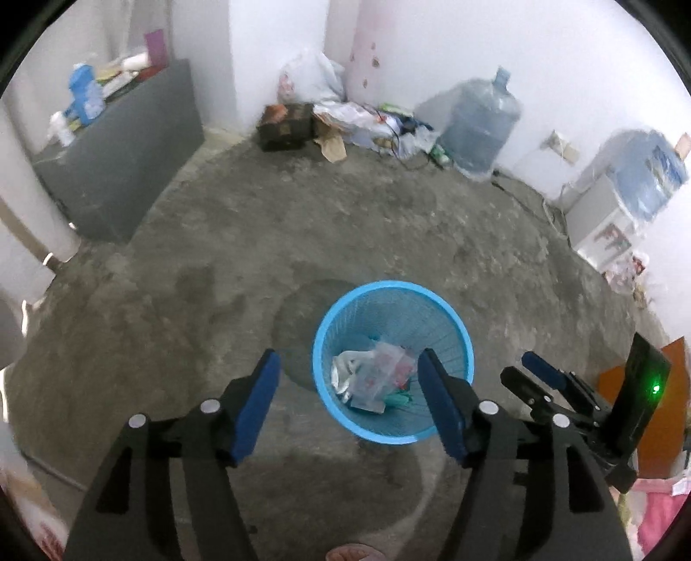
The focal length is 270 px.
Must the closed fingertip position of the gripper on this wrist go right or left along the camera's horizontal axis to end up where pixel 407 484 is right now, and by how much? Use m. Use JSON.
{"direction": "right", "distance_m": 0.133}

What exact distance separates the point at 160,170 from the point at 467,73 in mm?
1164

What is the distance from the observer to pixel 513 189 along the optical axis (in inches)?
36.01

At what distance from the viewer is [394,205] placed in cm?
76.3

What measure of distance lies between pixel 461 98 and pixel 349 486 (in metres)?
1.19

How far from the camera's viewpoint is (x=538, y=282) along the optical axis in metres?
0.71

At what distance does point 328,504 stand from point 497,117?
1191 millimetres

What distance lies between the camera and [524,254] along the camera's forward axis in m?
0.75

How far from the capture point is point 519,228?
31.78 inches

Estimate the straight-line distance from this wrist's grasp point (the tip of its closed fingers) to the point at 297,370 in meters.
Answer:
0.45

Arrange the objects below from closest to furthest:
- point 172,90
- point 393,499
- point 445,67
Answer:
point 393,499
point 172,90
point 445,67

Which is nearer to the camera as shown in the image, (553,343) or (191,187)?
(553,343)

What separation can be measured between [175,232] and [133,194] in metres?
0.21

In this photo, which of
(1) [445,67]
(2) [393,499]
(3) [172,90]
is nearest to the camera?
(2) [393,499]

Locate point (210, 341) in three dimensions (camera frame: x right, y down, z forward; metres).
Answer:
(-0.306, 0.127, 0.543)

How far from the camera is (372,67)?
75.6cm

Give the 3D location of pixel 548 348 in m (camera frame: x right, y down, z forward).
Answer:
(0.608, 0.186, 0.611)

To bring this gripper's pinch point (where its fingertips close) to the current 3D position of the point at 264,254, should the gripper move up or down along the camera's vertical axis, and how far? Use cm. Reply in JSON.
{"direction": "up", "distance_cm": 11.3}

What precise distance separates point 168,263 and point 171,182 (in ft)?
1.15

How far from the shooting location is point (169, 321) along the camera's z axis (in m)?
0.55

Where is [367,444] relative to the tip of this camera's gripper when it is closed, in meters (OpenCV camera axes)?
(0.047, 0.292, 0.350)

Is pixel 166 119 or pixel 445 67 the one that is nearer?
pixel 166 119

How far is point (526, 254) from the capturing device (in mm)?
756

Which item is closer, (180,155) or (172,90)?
(172,90)

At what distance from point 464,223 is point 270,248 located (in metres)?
0.58

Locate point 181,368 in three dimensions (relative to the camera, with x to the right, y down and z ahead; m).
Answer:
(-0.371, 0.189, 0.504)

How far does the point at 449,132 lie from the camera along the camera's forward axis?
0.83m
